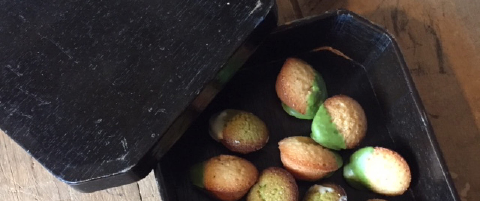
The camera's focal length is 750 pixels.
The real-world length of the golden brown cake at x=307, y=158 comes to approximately 45 millimeters.
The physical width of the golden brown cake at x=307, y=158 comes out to 29 millimeters.
